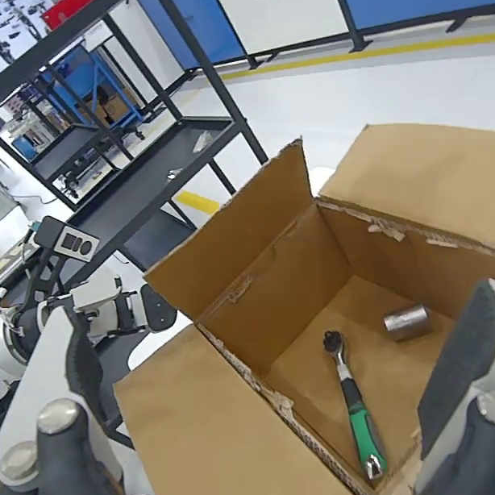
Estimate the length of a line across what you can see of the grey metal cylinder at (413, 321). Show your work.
Physical span ≈ 5.4 cm
Edges: (386, 330), (429, 317)
Span in the image = √((429 − 386)² + (330 − 317)²) = 45 px
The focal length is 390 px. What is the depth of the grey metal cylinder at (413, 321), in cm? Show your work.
Depth = focal length × physical span ÷ span in the image = 390 × 5.4 ÷ 45 = 46.8 cm
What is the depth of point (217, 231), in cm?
44.8
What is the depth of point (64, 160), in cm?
151.9
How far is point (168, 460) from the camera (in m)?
0.34
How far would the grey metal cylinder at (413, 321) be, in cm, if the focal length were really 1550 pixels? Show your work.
Depth = focal length × physical span ÷ span in the image = 1550 × 5.4 ÷ 45 = 186.0 cm
